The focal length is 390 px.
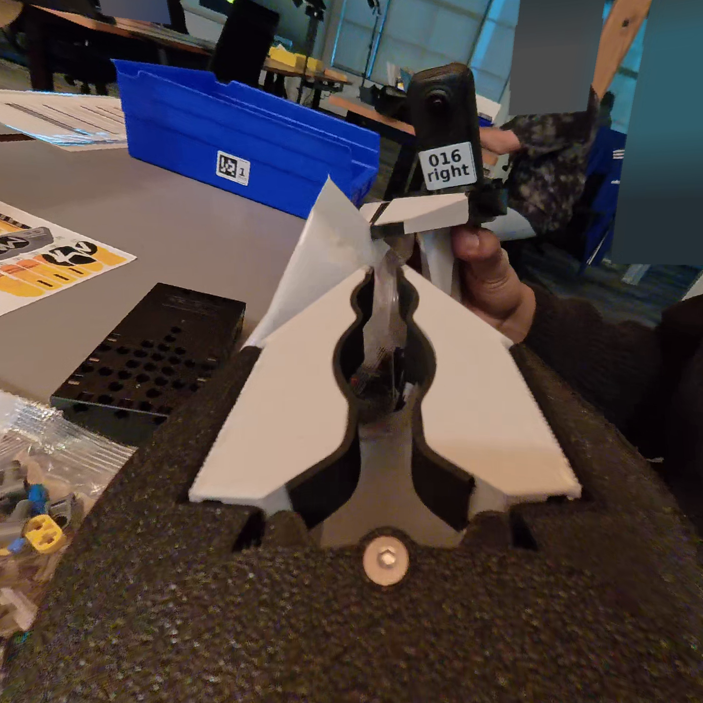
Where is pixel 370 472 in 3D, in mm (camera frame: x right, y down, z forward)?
(12, 64, 223)

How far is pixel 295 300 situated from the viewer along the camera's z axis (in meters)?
0.137

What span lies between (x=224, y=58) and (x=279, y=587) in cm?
241.2

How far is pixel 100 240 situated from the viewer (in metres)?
0.331

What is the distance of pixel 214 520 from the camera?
66mm

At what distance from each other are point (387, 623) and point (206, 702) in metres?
0.020

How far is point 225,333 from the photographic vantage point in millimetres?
243

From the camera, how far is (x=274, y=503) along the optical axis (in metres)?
0.068

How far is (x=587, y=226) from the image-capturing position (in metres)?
1.961

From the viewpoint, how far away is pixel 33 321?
247 mm

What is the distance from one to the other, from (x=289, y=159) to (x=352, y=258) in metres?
0.355

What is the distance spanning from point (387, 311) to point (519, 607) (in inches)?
4.98

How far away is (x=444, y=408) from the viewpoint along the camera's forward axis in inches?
3.13

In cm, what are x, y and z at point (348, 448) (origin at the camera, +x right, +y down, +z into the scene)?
(0.0, 1.7, 7.4)

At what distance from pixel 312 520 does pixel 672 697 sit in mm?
54

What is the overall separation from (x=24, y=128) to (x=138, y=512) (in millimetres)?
605

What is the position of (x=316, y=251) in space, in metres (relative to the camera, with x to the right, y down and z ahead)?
(-0.012, -0.036, 0.137)

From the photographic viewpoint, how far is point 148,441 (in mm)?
79
